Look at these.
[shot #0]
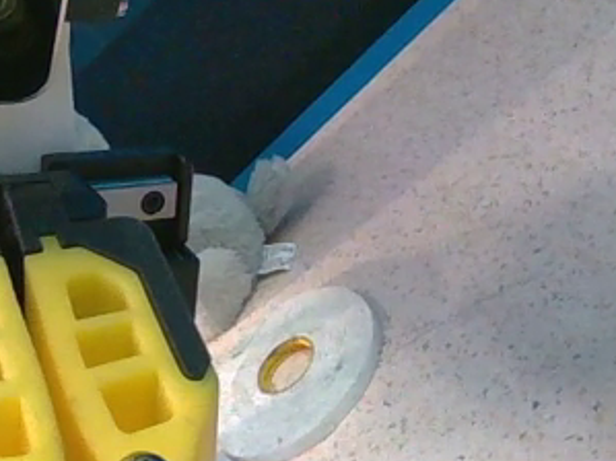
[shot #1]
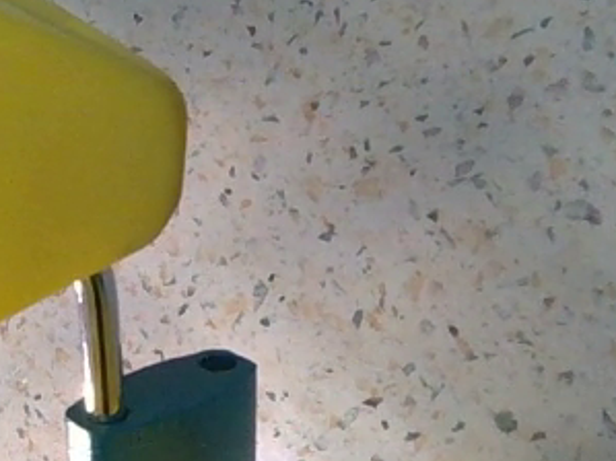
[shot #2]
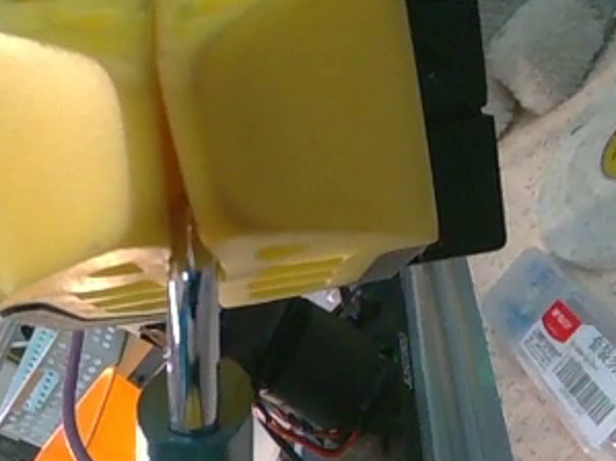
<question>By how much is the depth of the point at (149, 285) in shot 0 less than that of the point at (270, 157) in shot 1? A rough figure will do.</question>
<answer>2 centimetres</answer>
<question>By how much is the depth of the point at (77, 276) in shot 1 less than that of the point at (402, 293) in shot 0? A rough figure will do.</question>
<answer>42 centimetres</answer>
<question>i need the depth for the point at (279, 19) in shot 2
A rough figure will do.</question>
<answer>approx. 7 centimetres</answer>
